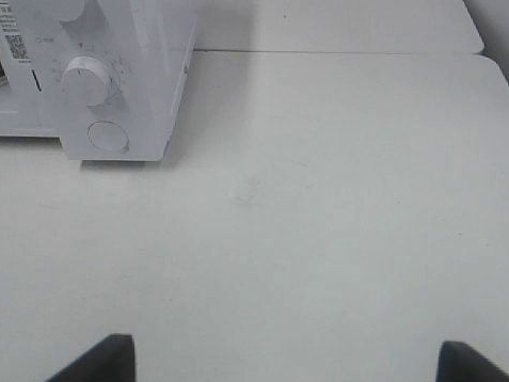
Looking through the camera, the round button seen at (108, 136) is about 49.8 cm away.
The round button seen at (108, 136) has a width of 3.6 cm.
